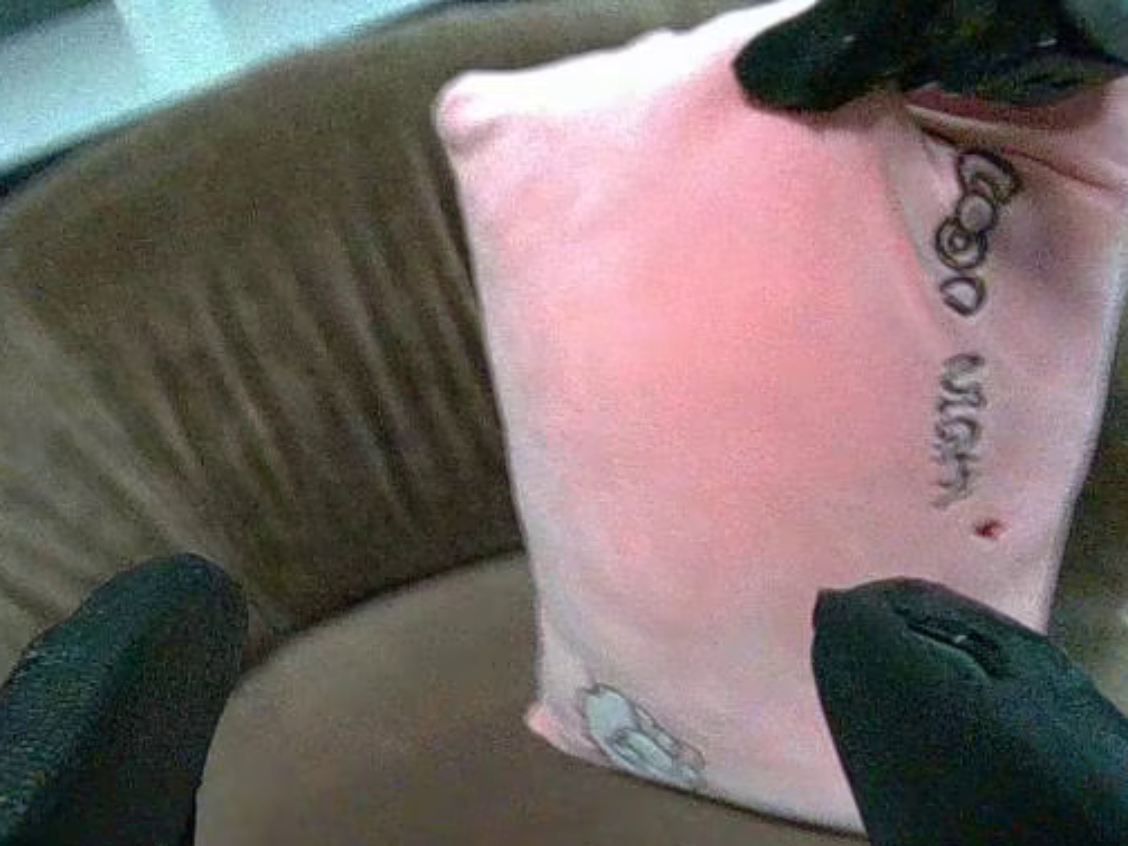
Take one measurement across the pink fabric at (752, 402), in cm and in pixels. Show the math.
Real size ≈ 25.1 cm
Edges: (490, 355), (1087, 463)
Size in pixels = √((1087 - 490)² + (463 - 355)²) = 607 px
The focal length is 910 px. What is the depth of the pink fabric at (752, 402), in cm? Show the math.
Depth = focal length · real size / size in pixels = 910 · 25.1 / 607 = 37.6 cm
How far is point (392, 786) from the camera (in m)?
0.587
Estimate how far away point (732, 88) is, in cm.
33.0
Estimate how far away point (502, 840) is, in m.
0.535
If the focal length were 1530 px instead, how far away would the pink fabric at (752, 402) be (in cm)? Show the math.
Depth = focal length · real size / size in pixels = 1530 · 25.1 / 607 = 63.3 cm
